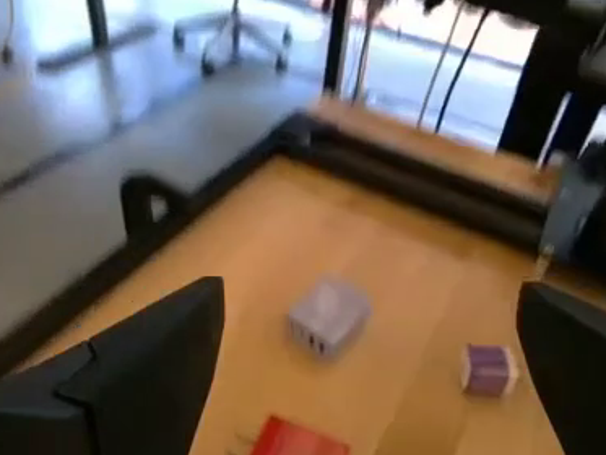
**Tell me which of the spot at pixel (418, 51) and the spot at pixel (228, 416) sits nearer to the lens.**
spot at pixel (228, 416)

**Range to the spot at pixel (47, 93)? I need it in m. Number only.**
2.41

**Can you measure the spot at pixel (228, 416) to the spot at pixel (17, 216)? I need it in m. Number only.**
1.67

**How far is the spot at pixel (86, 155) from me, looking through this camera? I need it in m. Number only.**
2.07

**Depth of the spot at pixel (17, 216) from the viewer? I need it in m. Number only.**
1.77

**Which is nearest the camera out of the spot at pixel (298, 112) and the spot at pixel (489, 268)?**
spot at pixel (489, 268)

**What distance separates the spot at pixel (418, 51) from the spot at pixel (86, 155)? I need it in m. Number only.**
1.90

